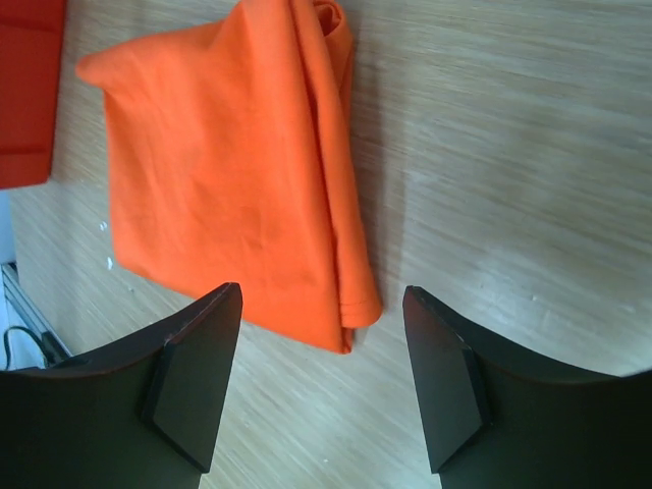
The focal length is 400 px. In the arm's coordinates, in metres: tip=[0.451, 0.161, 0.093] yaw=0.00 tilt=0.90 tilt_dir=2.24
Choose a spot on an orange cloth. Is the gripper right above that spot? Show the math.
Orange cloth: at (231, 182)
Spot straight below the gripper: (411, 255)
Gap right in the image ≈ -0.105 m
Gap up in the image ≈ 0.034 m
Image right, in the arm's axes = (cos(yaw), sin(yaw)) = (cos(0.00), sin(0.00)) = (1.000, 0.000)
Image up, in the arm's axes = (-sin(yaw), cos(yaw)) = (0.000, 1.000)
Move = gap right × image right + gap up × image up = -0.105 × (1.000, 0.000) + 0.034 × (0.000, 1.000) = (-0.105, 0.034) m
New position = tip + move = (0.451, 0.161) + (-0.105, 0.034) = (0.346, 0.195) m
Length of the move = √((-0.105)² + 0.034²) = 0.110 m
Lined up (within 0.02 m)? 0.110 ≥ 0.02, so no
